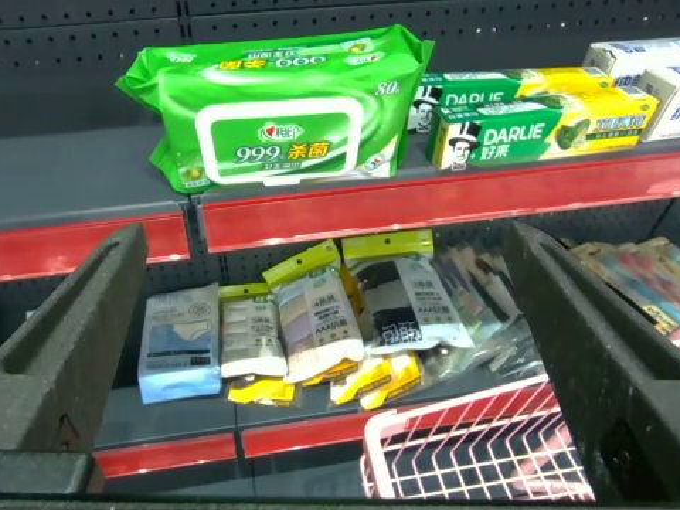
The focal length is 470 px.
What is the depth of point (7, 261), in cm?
36.7
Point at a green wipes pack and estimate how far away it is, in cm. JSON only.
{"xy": [284, 108], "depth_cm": 31.7}
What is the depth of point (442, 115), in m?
0.385
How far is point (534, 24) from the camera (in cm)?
62.6
